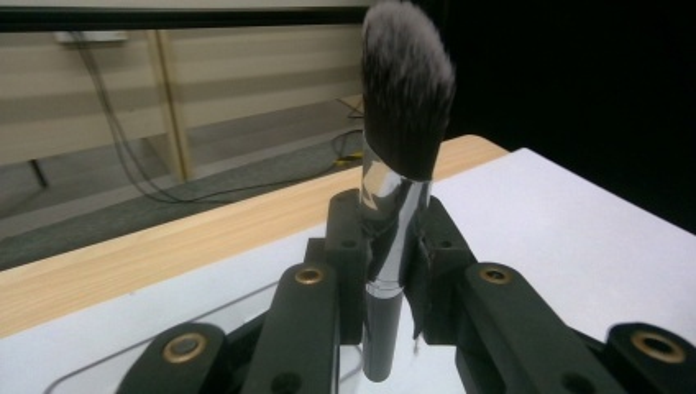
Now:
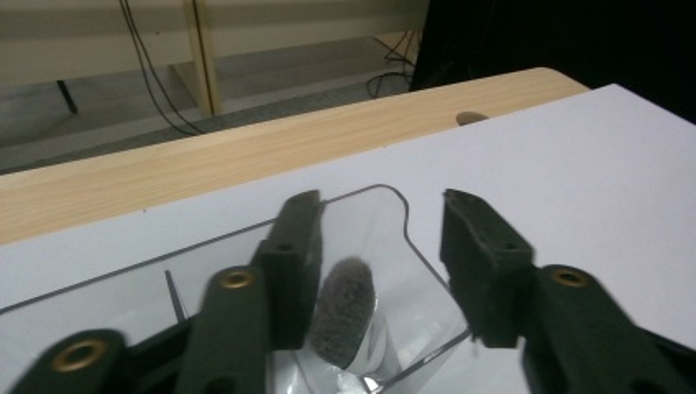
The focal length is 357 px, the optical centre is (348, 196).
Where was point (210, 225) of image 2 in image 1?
[188, 301]
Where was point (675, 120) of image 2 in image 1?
[573, 176]
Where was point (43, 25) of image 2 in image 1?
[21, 111]
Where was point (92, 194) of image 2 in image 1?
[84, 281]
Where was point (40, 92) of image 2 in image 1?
[9, 170]
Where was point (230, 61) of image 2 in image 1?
[201, 128]
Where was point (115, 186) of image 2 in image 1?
[104, 272]
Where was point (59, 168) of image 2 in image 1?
[54, 260]
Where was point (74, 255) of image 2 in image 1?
[74, 337]
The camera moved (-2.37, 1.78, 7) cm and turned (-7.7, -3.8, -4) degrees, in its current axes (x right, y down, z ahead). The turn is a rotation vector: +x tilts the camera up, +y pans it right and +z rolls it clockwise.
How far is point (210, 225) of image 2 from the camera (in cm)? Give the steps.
Same point in image 1: (188, 301)
Lens distortion: small
With the camera's turn undone = (188, 301) rotated by (7.7, 3.8, 4) degrees = (215, 239)
Shift in y = 239 - 225 = 14 px
Pixels from centre = 239 - 196 = 43 px
Depth = (focal length * move down - pixels from centre * move ahead) / shift = (357 * 1.78 - 43 * 7) / 14 = (635.46 - 301) / 14 = 334.46 / 14 = 23.9 cm
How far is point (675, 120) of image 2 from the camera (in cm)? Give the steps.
Same point in image 1: (573, 176)
Lens distortion: small
With the camera's turn undone = (573, 176) rotated by (7.7, 3.8, 4) degrees = (614, 143)
Shift in x = 614 - 675 = -61 px
Pixels from centre = 614 - 348 = 266 px
Depth = (focal length * move right - pixels from centre * move ahead) / shift = (357 * (-2.37) - 266 * 7) / (-61) = (-846.09 - 1862) / (-61) = -2708.09 / (-61) = 44.4 cm
